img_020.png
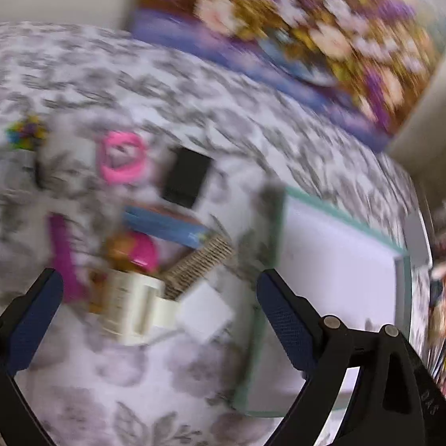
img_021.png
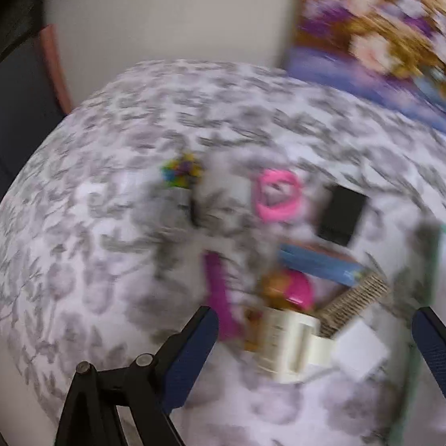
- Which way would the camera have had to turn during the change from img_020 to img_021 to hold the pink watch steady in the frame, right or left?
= right
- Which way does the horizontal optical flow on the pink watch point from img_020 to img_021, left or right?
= right
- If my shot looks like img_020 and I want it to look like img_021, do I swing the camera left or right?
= left
